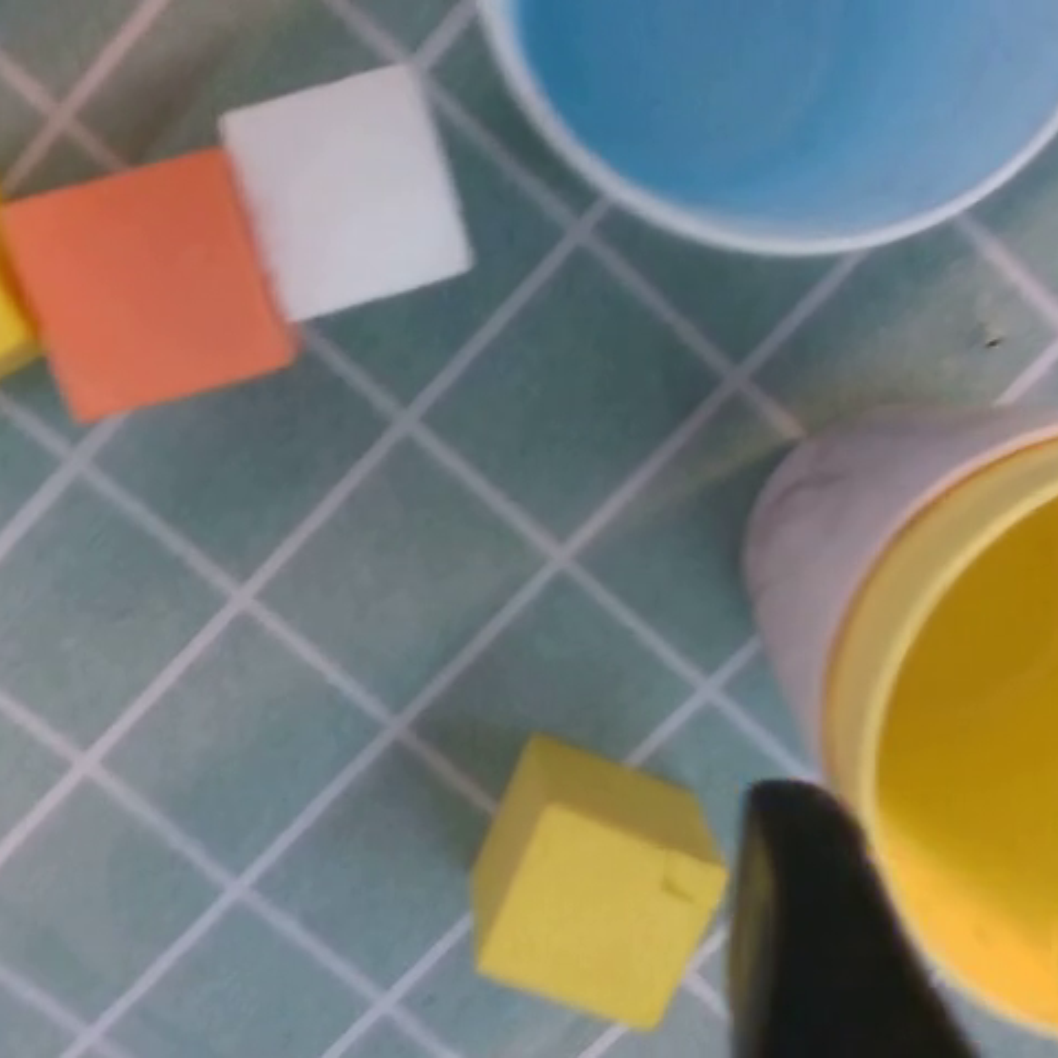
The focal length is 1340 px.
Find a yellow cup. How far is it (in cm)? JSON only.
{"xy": [988, 693], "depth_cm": 24.7}
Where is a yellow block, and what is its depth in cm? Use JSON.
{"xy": [596, 876], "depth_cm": 23.7}
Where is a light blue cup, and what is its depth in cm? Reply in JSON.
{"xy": [768, 126], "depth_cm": 24.0}
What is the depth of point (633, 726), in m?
0.27
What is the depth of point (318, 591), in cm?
26.1
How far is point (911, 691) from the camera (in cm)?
25.0
